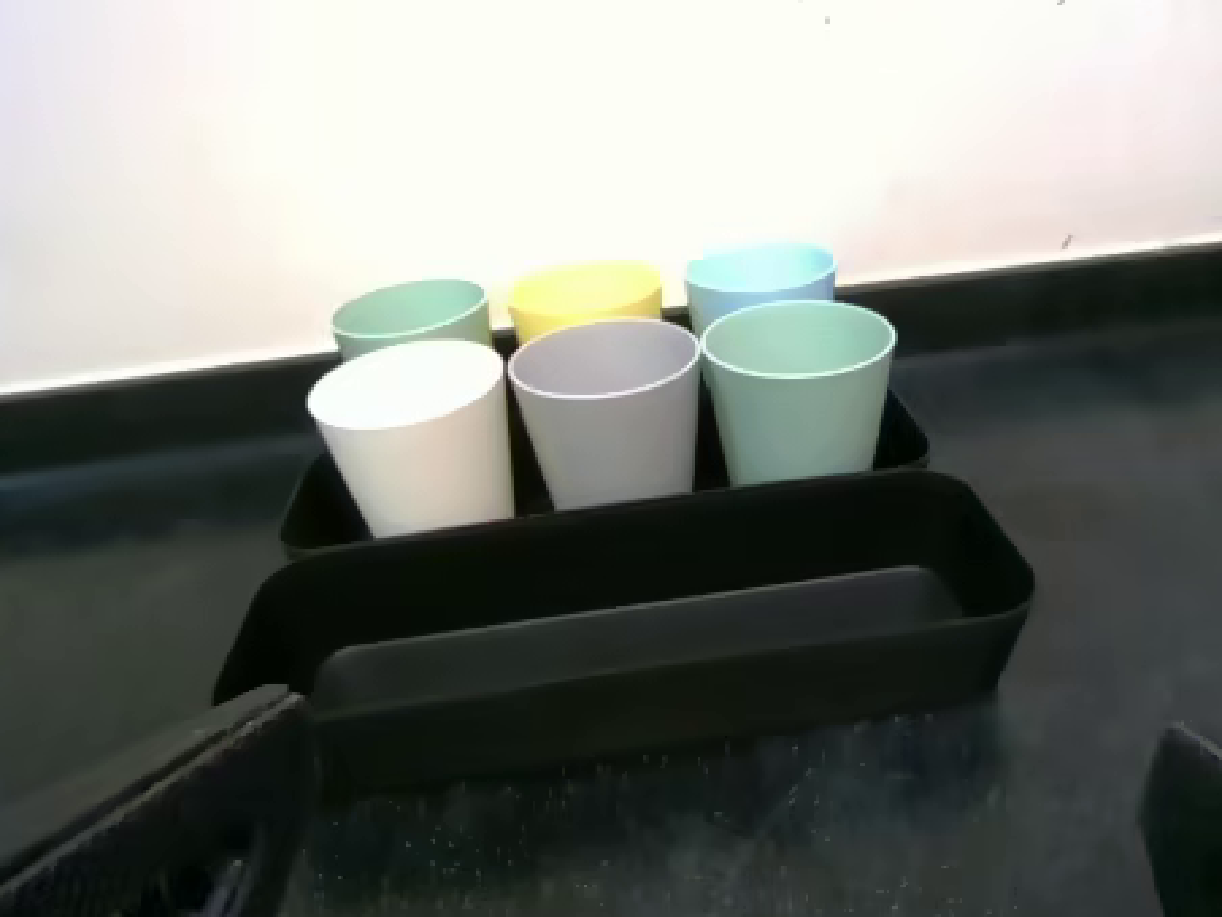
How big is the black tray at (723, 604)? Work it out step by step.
Actual span ≈ 26.5 cm
Edge pixels: (214, 690), (1027, 567)
Span in pixels = √((1027 − 214)² + (690 − 567)²) = 822 px
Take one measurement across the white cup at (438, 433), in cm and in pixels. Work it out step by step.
Actual span ≈ 6.7 cm
Edge pixels: (331, 450), (508, 422)
Span in pixels = √((508 − 331)² + (450 − 422)²) = 179 px
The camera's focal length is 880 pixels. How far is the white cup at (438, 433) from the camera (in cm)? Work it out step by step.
Depth = focal length × actual span / span in pixels = 880 × 6.7 / 179 = 32.9 cm
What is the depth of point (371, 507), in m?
0.352
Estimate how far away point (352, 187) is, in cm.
44.1
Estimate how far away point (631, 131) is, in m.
0.444
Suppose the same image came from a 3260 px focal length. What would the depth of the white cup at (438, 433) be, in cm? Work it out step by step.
Depth = focal length × actual span / span in pixels = 3260 × 6.7 / 179 = 122.0 cm
